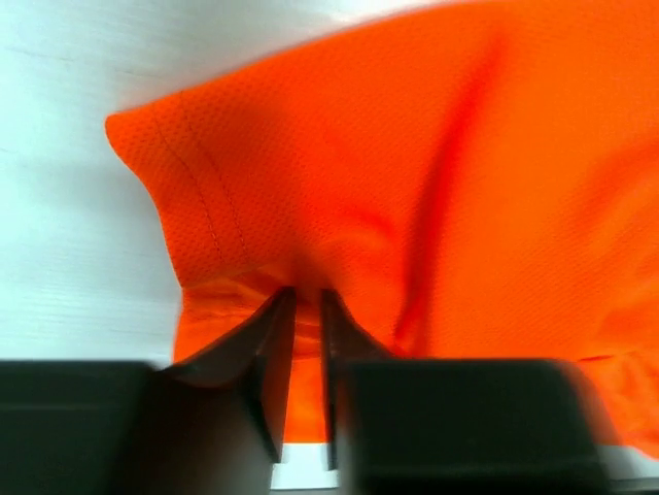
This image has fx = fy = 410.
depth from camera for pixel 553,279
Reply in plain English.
Around 147 millimeters.
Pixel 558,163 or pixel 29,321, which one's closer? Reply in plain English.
Pixel 558,163.
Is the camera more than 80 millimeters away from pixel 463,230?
yes
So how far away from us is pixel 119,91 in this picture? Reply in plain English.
I'd say 100 millimeters.
